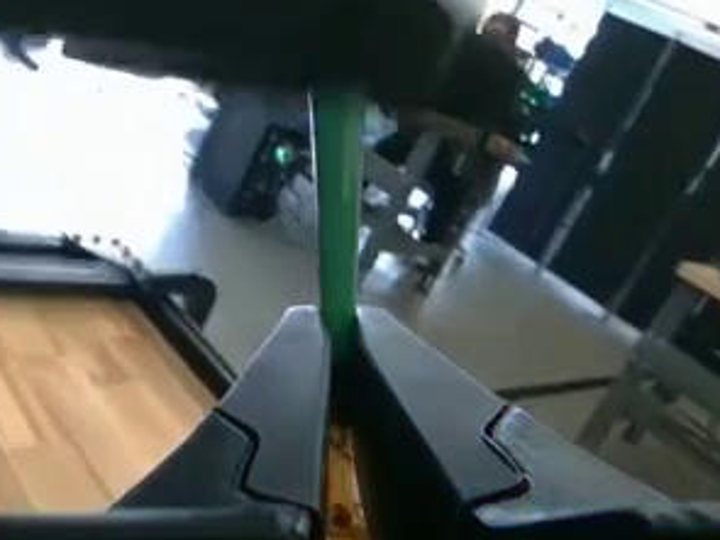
Distance of the green handle at column 330, row 147 relative to pixel column 689, row 448 in cm? No need to be exact. Format: JSON
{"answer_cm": 336}
Distance of pixel column 115, row 174 relative to pixel column 194, row 191 in cm? No need to be exact. Format: JSON
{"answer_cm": 40}
Distance of pixel column 569, row 169 relative to pixel column 713, row 340 in cm? No need to be exact. Format: JSON
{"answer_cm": 186}
Distance of pixel column 438, row 204 relative to pixel column 350, row 150 in cm? No need to be exact. Format: JSON
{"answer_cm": 366}
Less than 800 cm from the camera: is that where pixel column 438, row 204 is? Format: JSON
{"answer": true}
In this picture, how far from the camera is pixel column 569, row 169 in cm? No need to be exact. Format: JSON
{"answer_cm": 483}
